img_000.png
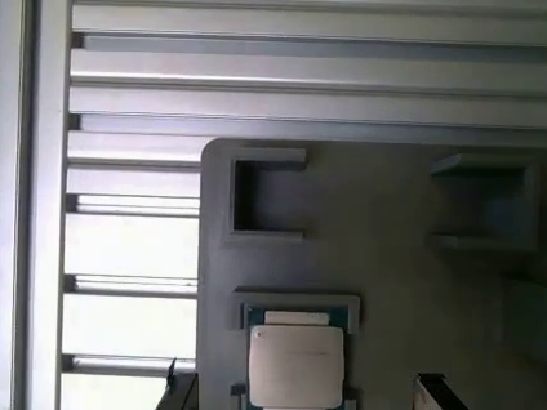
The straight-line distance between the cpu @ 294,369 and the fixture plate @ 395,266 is 6.7 centimeters.
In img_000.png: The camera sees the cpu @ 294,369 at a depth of 22.4 centimeters.
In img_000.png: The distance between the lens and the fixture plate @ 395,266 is 23.9 centimeters.
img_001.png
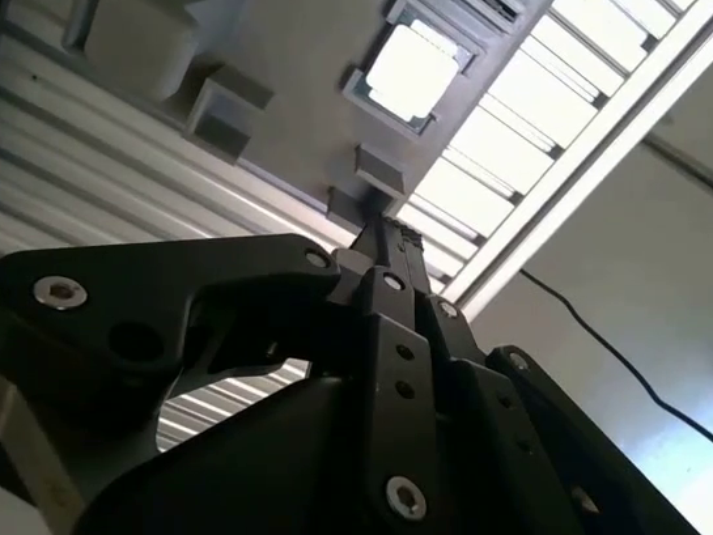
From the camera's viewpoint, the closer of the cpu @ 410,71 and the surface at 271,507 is the surface at 271,507.
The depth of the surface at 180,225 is 36.5 centimeters.
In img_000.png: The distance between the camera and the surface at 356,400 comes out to 23.7 centimeters.
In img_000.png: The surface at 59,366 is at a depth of 24.7 centimeters.
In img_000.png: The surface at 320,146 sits 24.2 centimeters from the camera.
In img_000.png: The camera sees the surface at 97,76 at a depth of 25.0 centimeters.
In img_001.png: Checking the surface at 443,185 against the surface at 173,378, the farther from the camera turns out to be the surface at 443,185.
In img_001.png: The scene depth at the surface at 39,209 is 35.9 centimeters.
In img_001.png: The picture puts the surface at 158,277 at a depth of 8.3 centimeters.
